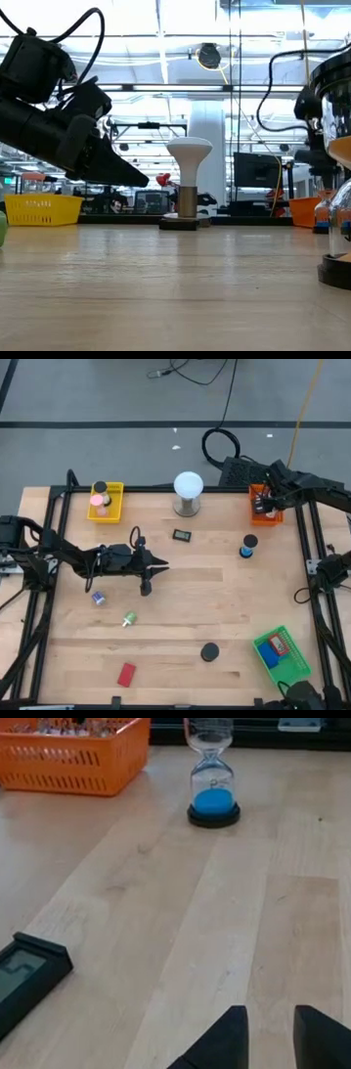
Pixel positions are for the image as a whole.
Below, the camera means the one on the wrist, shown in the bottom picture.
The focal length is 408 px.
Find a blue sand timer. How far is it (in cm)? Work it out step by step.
Location: (211, 780)
Edges: (190, 773), (231, 771)
Apparent size = √((231 − 190)² + (773 − 771)²) = 41 px
True size ≈ 3.4 cm
Depth = focal length × true size ÷ apparent size = 408 × 3.4 ÷ 41 = 33.8 cm
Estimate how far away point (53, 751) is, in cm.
36.5
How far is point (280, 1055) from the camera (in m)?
0.176
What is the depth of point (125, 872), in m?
0.291
